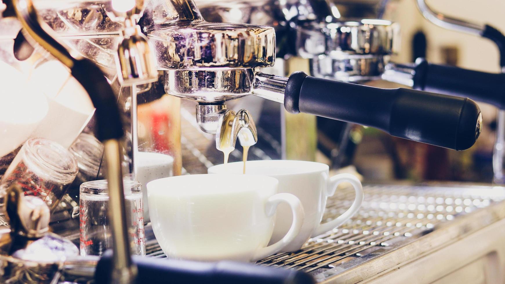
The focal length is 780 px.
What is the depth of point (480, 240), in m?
0.681
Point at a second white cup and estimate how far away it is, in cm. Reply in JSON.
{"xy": [305, 190], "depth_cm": 59.3}
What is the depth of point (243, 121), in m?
0.573
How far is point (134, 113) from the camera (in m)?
0.628
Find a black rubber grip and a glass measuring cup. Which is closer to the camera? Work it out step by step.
Black rubber grip: pixel (395, 111), depth ≈ 49.7 cm
Glass measuring cup: pixel (101, 220), depth ≈ 56.1 cm
Depths: 49.7 < 56.1
Closer: black rubber grip
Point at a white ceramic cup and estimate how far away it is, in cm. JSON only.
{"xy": [219, 216], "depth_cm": 52.3}
